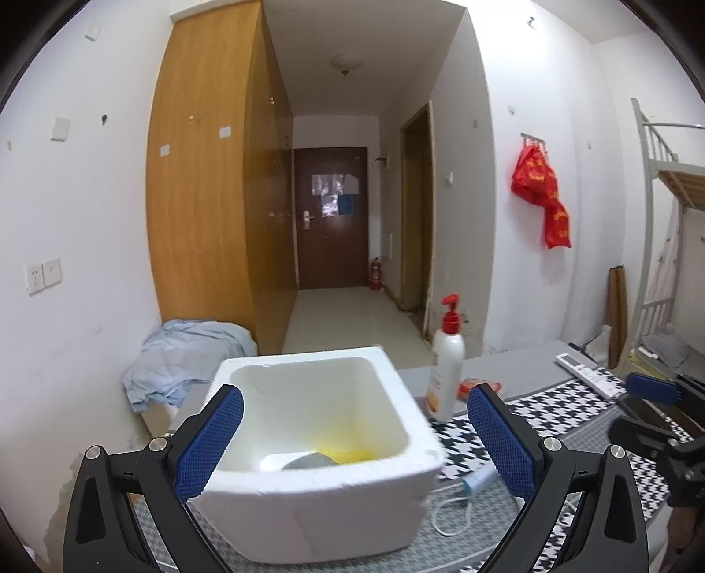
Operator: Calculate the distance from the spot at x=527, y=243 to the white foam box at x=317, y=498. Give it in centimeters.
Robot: Around 160.1 cm
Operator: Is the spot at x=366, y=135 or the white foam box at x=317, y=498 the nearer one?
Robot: The white foam box at x=317, y=498
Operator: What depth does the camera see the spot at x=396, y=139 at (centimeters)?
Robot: Around 263.6 cm
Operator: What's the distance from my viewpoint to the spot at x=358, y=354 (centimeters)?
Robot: Around 28.9 cm
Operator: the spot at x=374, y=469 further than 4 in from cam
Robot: Yes
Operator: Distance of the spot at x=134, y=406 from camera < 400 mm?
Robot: No
